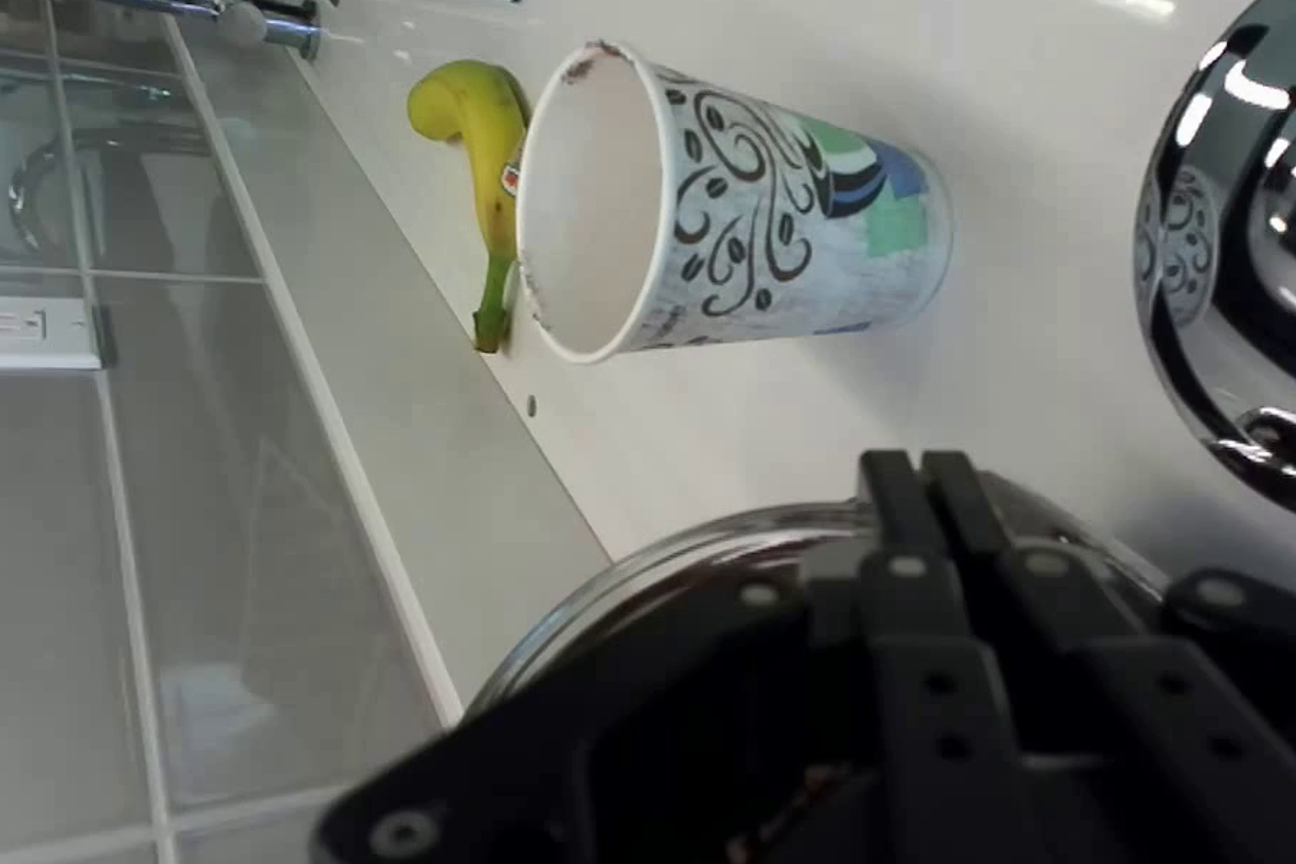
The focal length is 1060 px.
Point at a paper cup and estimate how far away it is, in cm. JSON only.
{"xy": [727, 223], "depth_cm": 27.3}
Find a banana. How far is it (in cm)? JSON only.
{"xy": [464, 104], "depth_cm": 60.4}
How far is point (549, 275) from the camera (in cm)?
32.7
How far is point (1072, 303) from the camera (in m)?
0.301
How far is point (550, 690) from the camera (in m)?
0.104
